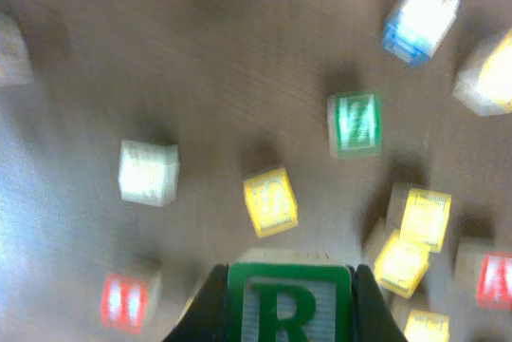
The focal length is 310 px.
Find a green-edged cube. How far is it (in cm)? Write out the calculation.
Location: (290, 297)
Opposite edges: (228, 295), (351, 295)
Size in pixels = 351 - 228 = 123 px
Actual size ≈ 2.7 cm
Depth = focal length * actual size / size in pixels = 310 * 2.7 / 123 = 6.8 cm
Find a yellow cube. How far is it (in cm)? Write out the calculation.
Location: (267, 188)
Opposite edges: (249, 210), (293, 195)
Size in pixels = sqrt((293 - 249)^2 + (210 - 195)^2) = 46 px
Actual size ≈ 3.2 cm
Depth = focal length * actual size / size in pixels = 310 * 3.2 / 46 = 21.6 cm
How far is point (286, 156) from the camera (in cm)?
23.6
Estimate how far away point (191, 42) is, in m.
0.23
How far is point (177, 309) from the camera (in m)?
0.25
